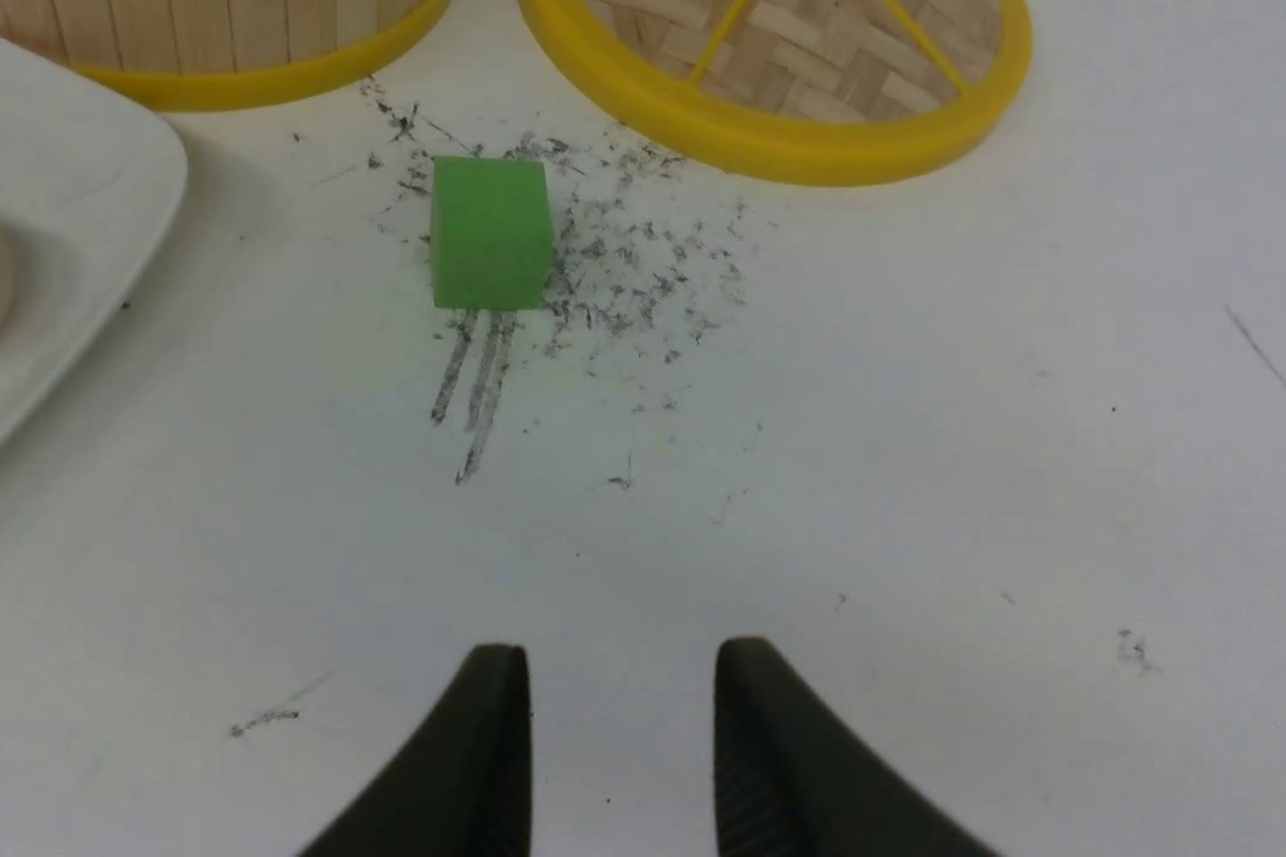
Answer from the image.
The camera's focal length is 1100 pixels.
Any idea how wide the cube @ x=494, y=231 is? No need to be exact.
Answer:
Width-wise, the cube @ x=494, y=231 comes in at 4 cm.
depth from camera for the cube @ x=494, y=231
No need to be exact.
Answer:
The cube @ x=494, y=231 has a depth from the camera of 33 cm.
